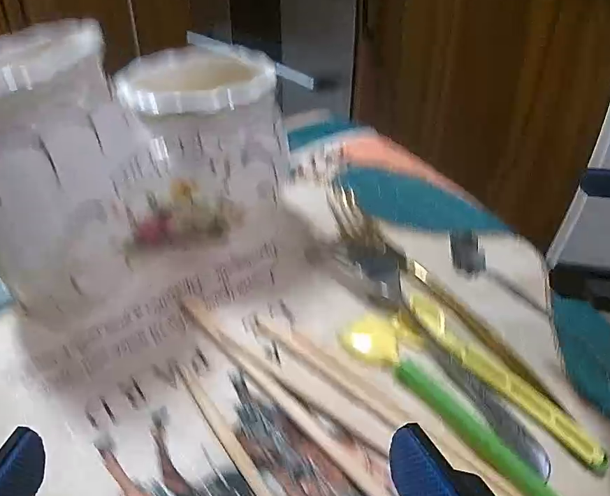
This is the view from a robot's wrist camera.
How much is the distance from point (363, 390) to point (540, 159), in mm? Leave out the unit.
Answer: 450
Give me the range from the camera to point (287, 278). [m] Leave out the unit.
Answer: 0.231
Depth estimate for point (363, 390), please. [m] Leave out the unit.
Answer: 0.182
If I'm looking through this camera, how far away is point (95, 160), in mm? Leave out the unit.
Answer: 149
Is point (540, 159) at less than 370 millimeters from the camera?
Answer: No
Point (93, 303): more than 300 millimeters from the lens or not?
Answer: No
